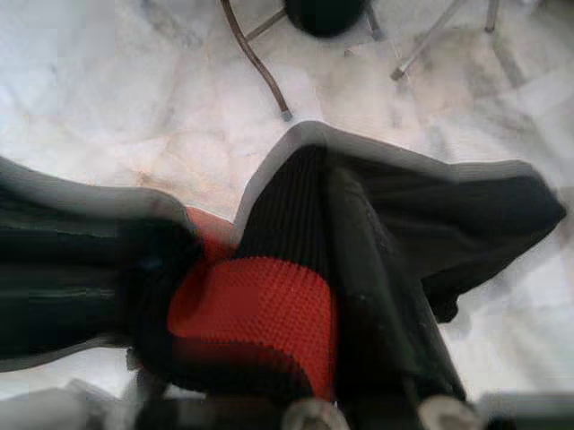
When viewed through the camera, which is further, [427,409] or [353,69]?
[353,69]

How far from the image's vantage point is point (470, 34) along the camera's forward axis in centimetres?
118.9

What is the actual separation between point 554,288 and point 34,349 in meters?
1.077

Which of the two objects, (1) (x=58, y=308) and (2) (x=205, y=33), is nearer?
(1) (x=58, y=308)

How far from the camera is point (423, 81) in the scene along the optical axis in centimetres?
107.8

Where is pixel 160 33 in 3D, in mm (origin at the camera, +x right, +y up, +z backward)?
(-368, 521, -1055)

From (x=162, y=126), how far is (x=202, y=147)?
0.122m

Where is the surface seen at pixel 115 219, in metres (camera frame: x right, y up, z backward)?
(-0.036, -0.002, -0.076)

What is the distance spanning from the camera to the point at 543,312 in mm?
849

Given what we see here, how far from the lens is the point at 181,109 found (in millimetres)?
967

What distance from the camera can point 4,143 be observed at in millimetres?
903

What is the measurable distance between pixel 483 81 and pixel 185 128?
0.906m

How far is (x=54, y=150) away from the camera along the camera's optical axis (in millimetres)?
905

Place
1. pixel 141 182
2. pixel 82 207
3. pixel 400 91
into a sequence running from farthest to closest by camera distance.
pixel 400 91 → pixel 141 182 → pixel 82 207

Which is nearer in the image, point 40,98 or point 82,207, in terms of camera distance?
point 82,207

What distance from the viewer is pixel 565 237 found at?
3.015 feet

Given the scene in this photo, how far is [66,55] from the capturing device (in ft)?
3.308

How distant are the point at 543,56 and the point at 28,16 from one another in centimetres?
160.2

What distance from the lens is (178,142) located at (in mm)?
932

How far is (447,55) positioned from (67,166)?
114.6 cm

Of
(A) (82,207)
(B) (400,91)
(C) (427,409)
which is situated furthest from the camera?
(B) (400,91)

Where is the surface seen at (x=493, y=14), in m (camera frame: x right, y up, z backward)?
(0.656, 0.620, -1.134)

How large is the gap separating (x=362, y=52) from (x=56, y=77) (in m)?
0.880
